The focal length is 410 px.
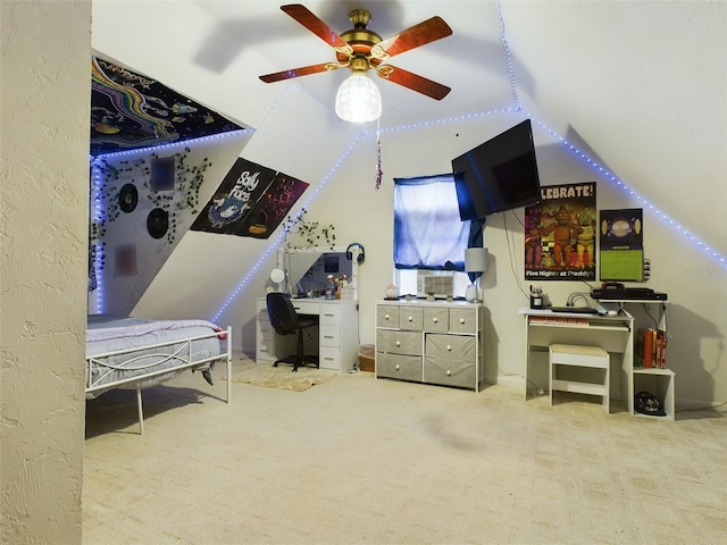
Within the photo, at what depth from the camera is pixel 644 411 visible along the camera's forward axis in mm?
3254

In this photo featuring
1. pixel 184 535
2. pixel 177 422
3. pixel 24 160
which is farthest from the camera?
pixel 177 422

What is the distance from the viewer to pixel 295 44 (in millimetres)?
2920

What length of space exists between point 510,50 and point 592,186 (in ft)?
5.34

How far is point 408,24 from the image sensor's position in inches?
105

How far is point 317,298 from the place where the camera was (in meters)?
5.00

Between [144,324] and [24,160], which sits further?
[144,324]

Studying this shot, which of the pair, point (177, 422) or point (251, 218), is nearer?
point (177, 422)

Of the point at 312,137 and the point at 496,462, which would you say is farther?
the point at 312,137

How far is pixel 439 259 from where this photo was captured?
449 cm

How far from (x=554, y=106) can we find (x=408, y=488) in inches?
118

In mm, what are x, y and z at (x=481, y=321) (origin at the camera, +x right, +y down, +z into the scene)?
(1195, 502, 4168)

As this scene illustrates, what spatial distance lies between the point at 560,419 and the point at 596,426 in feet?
0.81

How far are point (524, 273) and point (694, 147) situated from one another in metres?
1.88

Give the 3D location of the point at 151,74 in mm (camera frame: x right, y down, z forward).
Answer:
(-1391, -1302, 2693)

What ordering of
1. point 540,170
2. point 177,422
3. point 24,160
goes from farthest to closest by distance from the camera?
point 540,170, point 177,422, point 24,160

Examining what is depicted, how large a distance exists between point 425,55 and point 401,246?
6.92ft

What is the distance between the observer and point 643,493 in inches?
83.7

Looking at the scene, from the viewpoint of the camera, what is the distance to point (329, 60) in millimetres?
3180

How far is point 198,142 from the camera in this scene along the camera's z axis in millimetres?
3967

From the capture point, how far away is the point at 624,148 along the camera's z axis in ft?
9.94

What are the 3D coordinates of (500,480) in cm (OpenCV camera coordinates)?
(75, 114, 225)

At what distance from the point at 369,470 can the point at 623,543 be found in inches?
48.3
